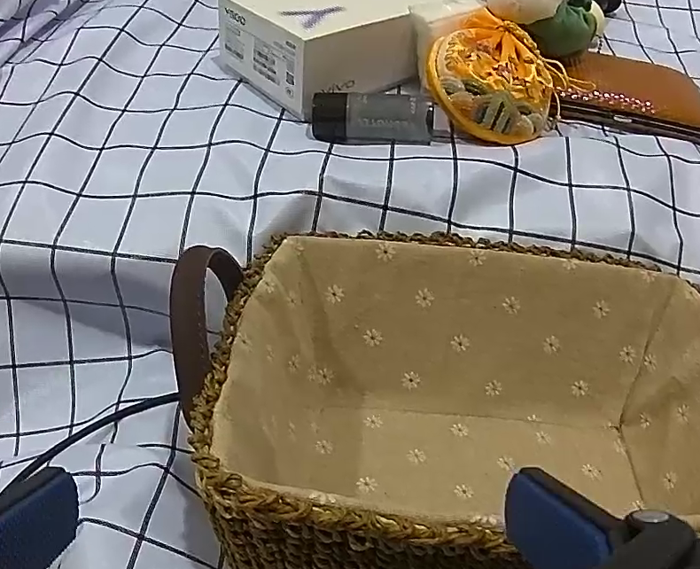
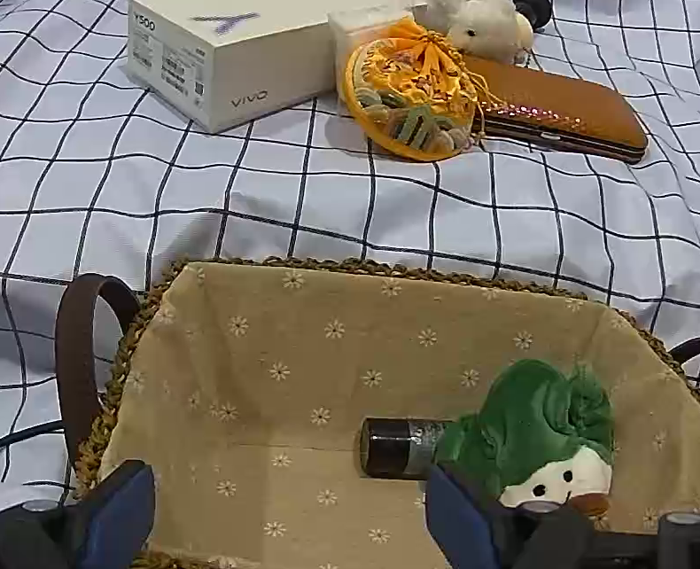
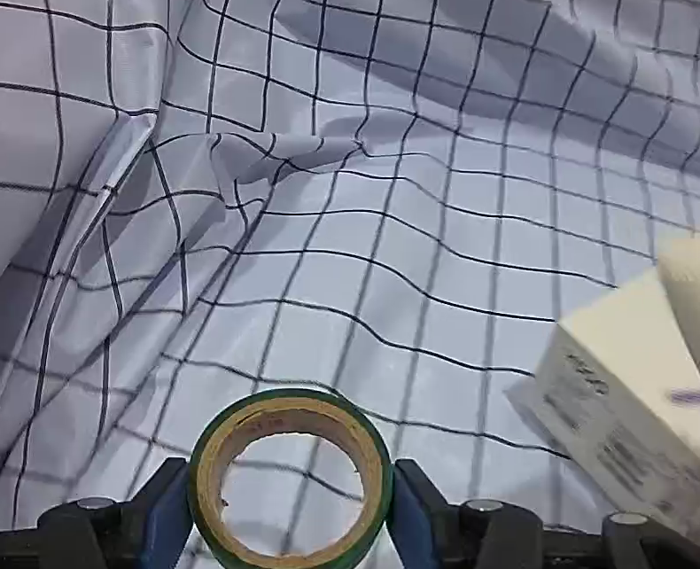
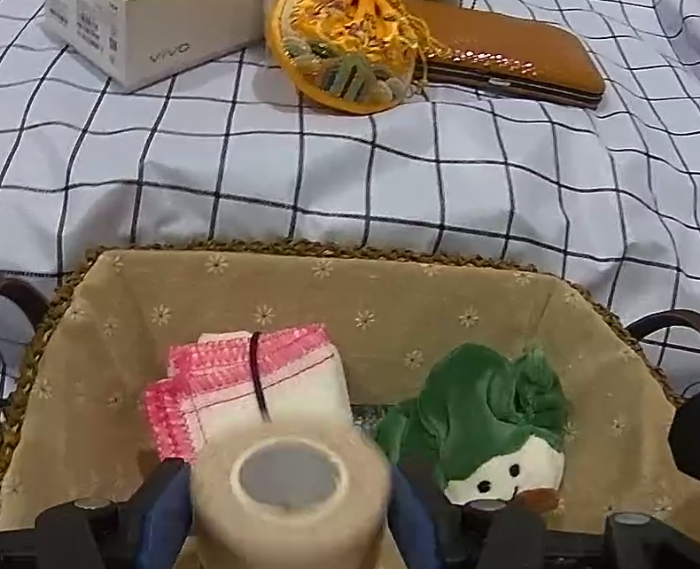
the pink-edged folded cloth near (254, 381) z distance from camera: 25.4 centimetres
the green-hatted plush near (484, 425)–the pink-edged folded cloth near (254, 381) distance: 9.5 centimetres
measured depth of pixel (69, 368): 21.8 centimetres
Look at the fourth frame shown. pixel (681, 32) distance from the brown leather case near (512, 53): 23.0 centimetres
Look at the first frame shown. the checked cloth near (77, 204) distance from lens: 33.8 centimetres
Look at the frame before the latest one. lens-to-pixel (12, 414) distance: 24.0 centimetres
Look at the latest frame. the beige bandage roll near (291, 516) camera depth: 11.8 centimetres
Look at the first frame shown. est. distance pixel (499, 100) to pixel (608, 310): 12.7 centimetres
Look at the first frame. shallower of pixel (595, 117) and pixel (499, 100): pixel (499, 100)
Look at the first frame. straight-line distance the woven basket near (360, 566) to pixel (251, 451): 5.7 centimetres
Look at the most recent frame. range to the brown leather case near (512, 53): 38.3 centimetres
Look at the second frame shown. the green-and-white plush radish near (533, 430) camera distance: 27.7 centimetres
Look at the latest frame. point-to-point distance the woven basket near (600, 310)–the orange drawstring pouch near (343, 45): 17.3 centimetres
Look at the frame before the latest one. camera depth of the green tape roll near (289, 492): 24.0 centimetres
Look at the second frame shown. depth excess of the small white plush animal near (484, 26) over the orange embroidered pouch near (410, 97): 9.7 centimetres
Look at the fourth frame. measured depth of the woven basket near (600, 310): 29.1 centimetres
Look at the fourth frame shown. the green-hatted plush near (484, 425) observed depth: 26.2 centimetres
